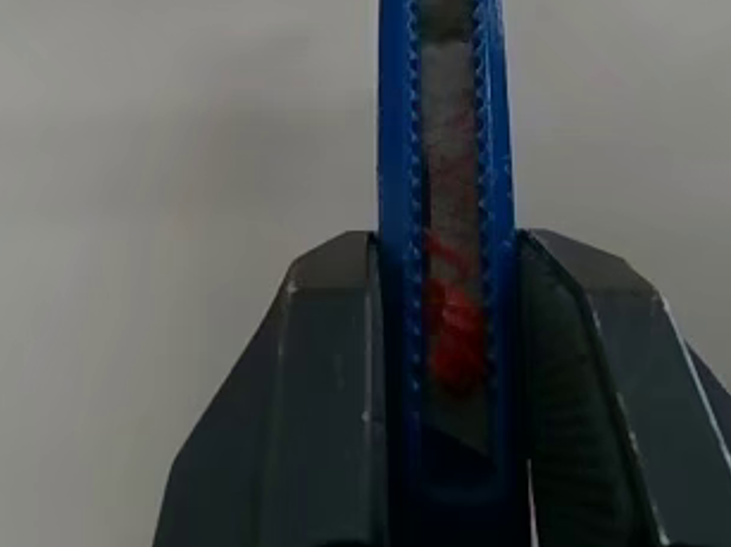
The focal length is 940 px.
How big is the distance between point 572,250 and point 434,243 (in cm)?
1.3

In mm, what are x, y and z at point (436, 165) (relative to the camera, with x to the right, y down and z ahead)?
(7, -11, 94)

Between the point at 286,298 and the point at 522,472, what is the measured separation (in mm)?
25

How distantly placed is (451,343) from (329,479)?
26 millimetres

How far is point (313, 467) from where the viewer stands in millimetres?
63

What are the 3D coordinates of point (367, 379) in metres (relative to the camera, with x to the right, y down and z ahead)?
(0.000, 0.008, 0.068)

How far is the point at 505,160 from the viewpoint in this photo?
9.4cm

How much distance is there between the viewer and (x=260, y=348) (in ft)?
0.238

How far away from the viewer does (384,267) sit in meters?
0.089

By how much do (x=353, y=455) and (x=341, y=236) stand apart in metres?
0.031

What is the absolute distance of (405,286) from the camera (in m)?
0.086

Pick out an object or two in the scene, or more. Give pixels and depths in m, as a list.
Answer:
- cutter (448, 105): 0.097 m

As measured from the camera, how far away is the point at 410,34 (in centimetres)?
10.2

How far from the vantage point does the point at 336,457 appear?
2.51 inches

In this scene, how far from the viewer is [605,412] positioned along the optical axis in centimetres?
6.7
